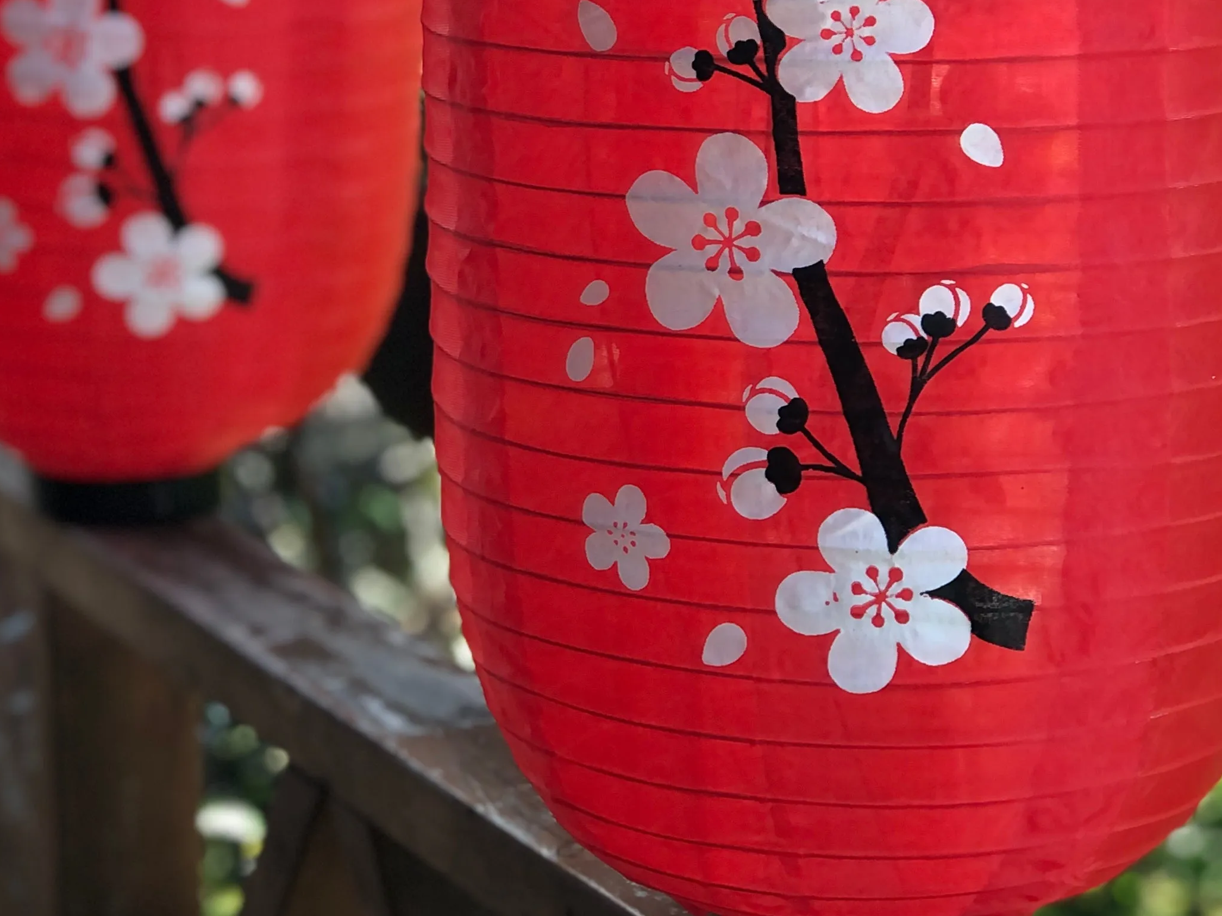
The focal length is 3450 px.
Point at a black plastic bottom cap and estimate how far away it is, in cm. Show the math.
Location: (131, 499)
Edge pixels: (40, 503), (219, 496)
Span in pixels = sqrt((219 - 40)^2 + (503 - 496)^2) = 179 px
True span ≈ 7.7 cm
Distance = focal length * true span / span in pixels = 3450 * 7.7 / 179 = 148.4 cm
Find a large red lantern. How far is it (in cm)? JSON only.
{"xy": [877, 150], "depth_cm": 88.9}
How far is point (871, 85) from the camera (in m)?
0.886
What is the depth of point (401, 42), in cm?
136.2
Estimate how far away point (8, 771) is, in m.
1.684
